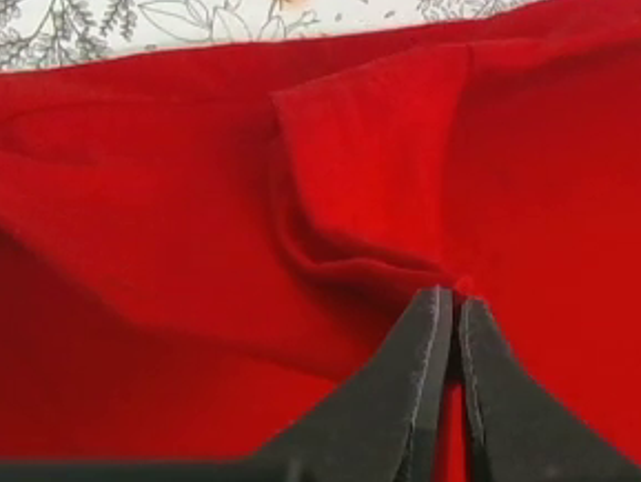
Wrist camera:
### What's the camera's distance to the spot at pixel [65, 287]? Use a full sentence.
Looking through the camera, the spot at pixel [65, 287] is about 10.4 in away.

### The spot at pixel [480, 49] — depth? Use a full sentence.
In this image, the depth of the spot at pixel [480, 49] is roughly 13.5 in.

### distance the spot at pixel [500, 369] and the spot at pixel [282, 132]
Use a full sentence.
The 3D distance between the spot at pixel [500, 369] and the spot at pixel [282, 132] comes to 7.1 in.

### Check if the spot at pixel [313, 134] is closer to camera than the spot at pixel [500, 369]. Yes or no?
No

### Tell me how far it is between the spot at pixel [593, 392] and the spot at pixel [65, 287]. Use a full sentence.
The spot at pixel [65, 287] lies at a distance from the spot at pixel [593, 392] of about 8.9 in.

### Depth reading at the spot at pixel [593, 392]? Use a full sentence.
Seen from the camera, the spot at pixel [593, 392] lies at a depth of 14.7 in.

